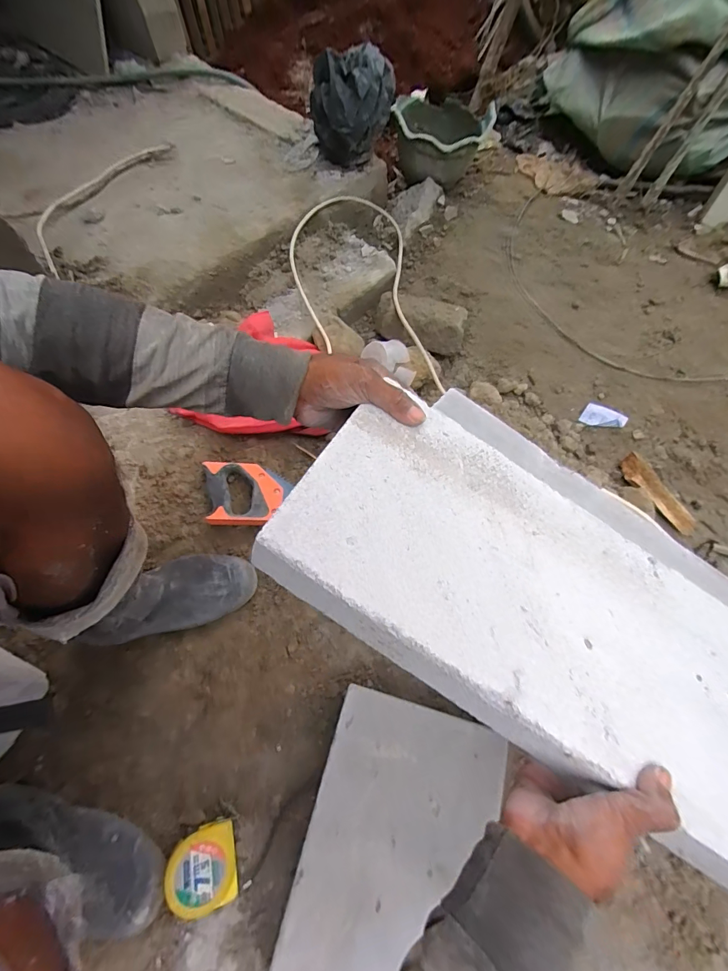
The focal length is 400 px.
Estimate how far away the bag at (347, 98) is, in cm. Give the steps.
Opposite edges: (351, 46), (351, 169)
Actual size ≈ 27.0 cm
Size in the image = 169 - 46 = 123 px
Distance from the camera = focal length · actual size / size in the image = 400 · 27.0 / 123 = 87.8 cm
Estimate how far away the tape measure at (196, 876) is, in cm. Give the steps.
Opposite edges: (200, 826), (200, 919)
Actual size ≈ 10.6 cm
Size in the image = 919 - 826 = 93 px
Distance from the camera = focal length · actual size / size in the image = 400 · 10.6 / 93 = 45.6 cm
